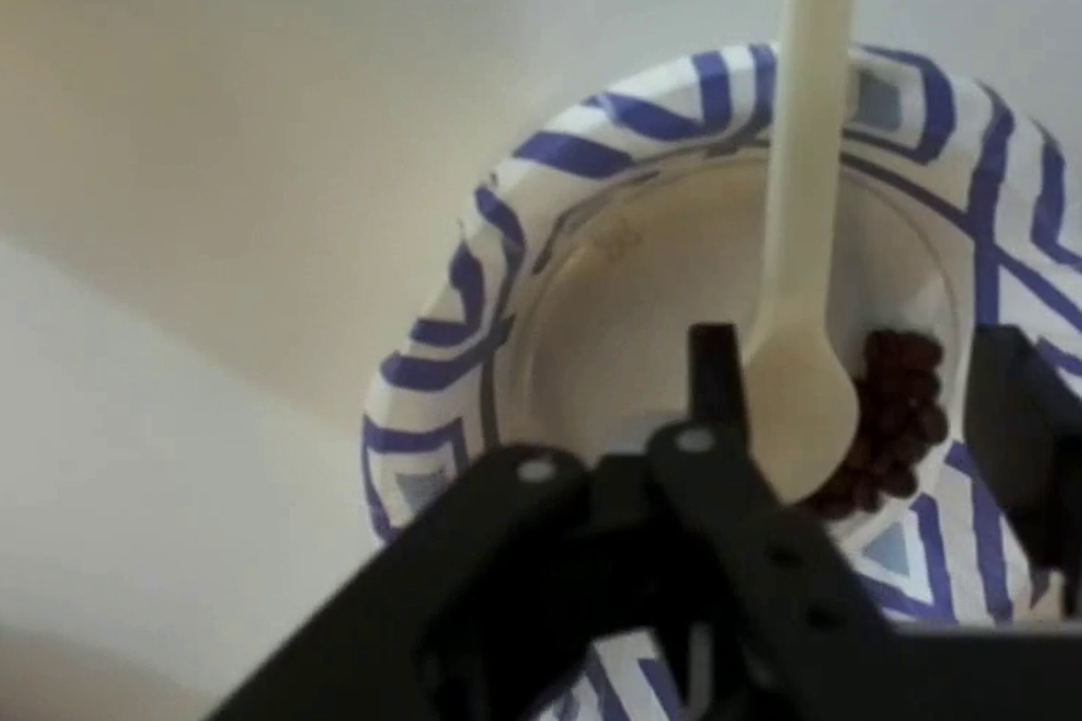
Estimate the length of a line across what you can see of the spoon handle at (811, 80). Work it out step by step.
True size ≈ 1.1 cm
Edges: (777, 78), (848, 84)
Size in the image = sqrt((848 - 777)^2 + (84 - 78)^2) = 71 px
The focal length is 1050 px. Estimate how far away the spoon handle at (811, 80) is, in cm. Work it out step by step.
Distance from the camera = focal length * true size / size in the image = 1050 * 1.1 / 71 = 16.3 cm
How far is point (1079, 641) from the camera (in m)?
0.095
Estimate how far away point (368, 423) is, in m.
0.176
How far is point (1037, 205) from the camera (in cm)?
19.5
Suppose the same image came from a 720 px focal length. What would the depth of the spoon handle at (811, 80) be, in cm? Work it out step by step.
Distance from the camera = focal length * true size / size in the image = 720 * 1.1 / 71 = 11.2 cm
